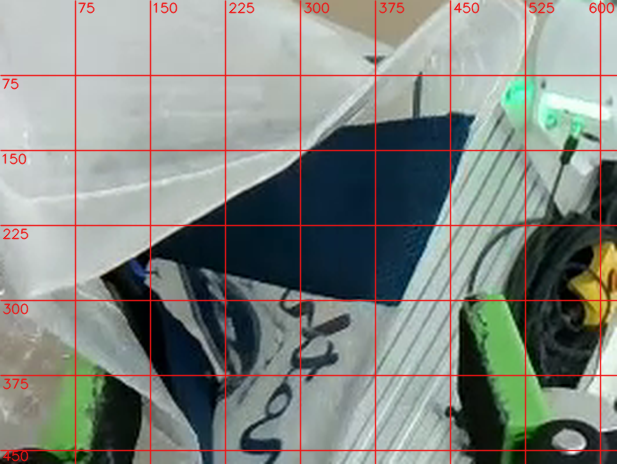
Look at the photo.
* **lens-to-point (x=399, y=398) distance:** 32.3 inches
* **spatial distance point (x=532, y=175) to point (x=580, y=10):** 7.4 inches
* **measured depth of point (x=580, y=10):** 33.8 inches
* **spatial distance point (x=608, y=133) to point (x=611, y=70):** 2.7 inches
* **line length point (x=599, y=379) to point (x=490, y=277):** 6.7 inches
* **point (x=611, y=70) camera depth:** 32.4 inches
